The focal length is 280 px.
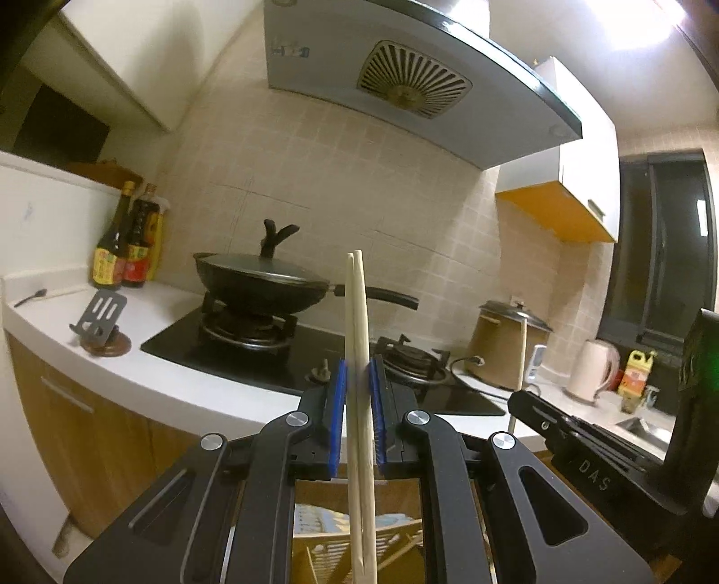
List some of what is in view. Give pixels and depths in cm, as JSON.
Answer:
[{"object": "range hood", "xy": [405, 81], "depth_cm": 60.1}]

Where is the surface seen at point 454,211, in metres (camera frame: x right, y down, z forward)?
(0.357, -0.321, 0.957)

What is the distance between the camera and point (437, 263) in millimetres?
971

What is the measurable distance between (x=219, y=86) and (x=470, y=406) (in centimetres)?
124.0

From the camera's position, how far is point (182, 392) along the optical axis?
28.5cm

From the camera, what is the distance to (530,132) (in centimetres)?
60.0

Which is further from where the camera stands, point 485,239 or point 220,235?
point 485,239

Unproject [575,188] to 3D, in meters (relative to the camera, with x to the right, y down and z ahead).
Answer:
(0.750, -0.381, 0.686)

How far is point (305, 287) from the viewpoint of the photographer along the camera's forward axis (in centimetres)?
50.7

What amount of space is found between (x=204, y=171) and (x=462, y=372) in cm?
105.4

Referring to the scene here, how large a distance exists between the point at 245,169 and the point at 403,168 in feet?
1.749

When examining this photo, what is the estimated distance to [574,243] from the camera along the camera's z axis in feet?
3.460

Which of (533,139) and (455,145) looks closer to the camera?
(533,139)

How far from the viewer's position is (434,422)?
0.077 meters

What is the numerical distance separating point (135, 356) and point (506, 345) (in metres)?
0.872

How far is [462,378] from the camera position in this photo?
2.472ft

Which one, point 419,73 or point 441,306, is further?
point 441,306

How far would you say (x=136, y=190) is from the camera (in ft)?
1.862
